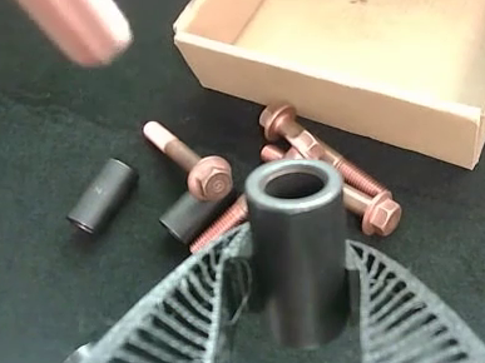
Am I right that the sleeve is wider than 0.3 inches? -> Yes.
